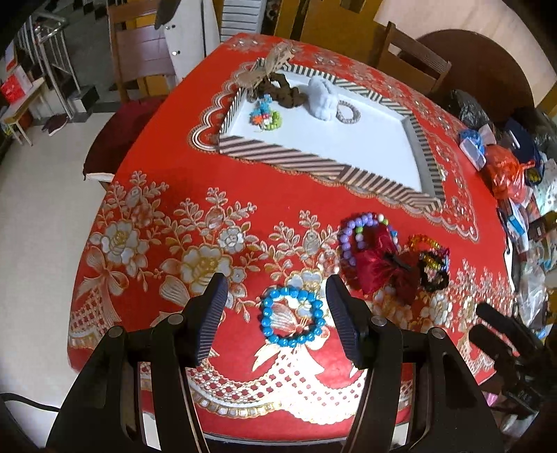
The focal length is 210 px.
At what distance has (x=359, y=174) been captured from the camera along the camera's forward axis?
0.235 metres

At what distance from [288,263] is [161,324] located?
6.00 inches

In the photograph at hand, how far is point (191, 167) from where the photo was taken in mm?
232

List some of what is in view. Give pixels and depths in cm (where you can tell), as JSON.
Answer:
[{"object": "brown scrunchie", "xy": [284, 92], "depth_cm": 28.1}, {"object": "blue bead bracelet", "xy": [291, 315]}, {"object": "silver bracelet", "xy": [348, 112]}, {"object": "white pompom", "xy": [322, 98], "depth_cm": 26.5}, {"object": "red bow hair clip", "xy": [385, 267], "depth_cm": 20.2}, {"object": "striped tray", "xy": [313, 164], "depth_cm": 23.4}]

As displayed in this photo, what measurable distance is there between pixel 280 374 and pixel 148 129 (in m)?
0.342

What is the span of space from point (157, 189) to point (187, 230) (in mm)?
65

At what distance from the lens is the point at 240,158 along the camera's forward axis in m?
0.247

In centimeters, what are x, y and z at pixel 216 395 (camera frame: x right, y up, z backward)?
(-5.5, -15.7, -15.0)

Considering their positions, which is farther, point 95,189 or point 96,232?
point 95,189

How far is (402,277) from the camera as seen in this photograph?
218mm

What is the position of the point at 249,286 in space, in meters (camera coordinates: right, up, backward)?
(-0.025, -0.055, -0.196)

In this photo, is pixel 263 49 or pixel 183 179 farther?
pixel 263 49

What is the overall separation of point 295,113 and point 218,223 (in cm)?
20.9

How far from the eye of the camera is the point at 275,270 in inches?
8.13

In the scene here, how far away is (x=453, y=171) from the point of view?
0.357 m

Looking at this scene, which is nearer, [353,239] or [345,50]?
[353,239]

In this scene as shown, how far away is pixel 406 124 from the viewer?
34.9 centimetres

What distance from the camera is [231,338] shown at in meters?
0.175
